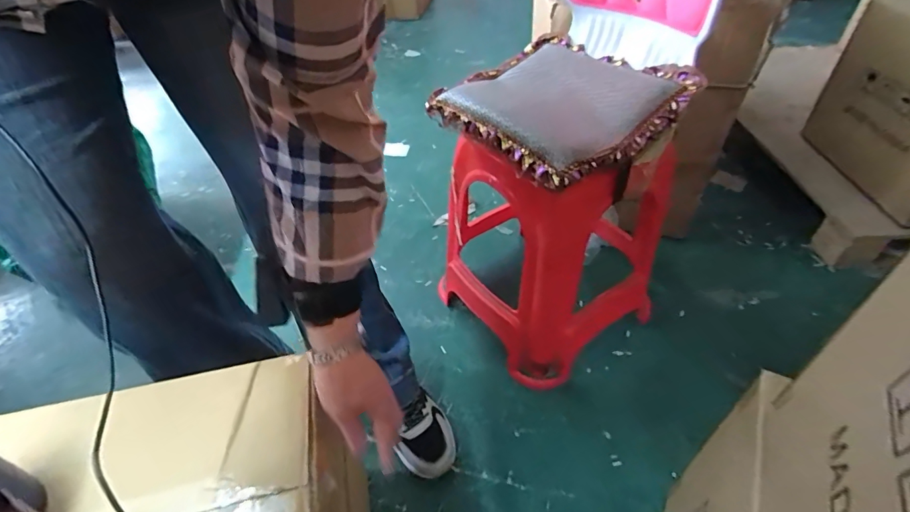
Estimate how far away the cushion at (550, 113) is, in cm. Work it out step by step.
Edges: (427, 110), (705, 79)
True span ≈ 43.3 cm
Span in the image = √((705 − 427)² + (110 − 79)²) = 280 px
Focal length ≈ 450 px
Distance = focal length × true span ÷ span in the image = 450 × 43.3 ÷ 280 = 69.6 cm
